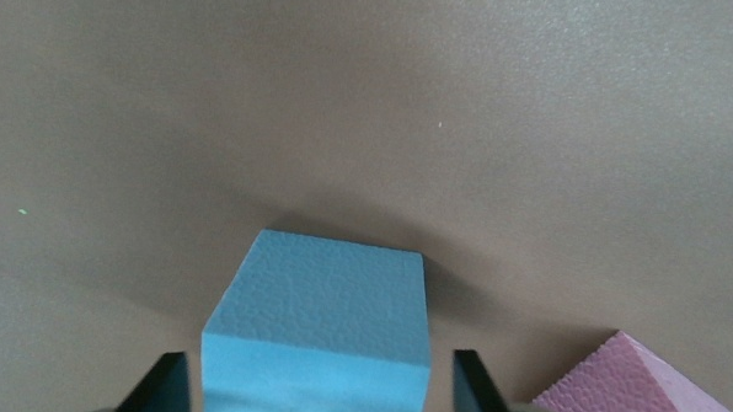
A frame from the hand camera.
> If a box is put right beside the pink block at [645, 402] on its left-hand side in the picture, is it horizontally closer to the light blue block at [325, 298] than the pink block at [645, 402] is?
yes
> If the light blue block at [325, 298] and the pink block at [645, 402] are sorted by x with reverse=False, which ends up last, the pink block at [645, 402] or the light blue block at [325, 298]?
the pink block
